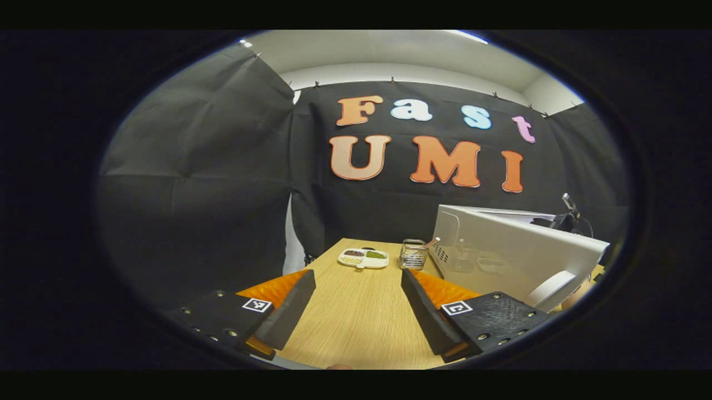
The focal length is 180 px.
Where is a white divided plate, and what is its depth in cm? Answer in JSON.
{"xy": [362, 258], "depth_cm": 56.4}
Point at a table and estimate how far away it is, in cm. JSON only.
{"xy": [356, 322], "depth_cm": 26.1}
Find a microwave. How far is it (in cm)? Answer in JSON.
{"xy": [489, 245], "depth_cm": 24.8}
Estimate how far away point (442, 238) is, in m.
0.53
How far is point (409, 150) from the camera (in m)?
0.84
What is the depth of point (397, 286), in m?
0.41
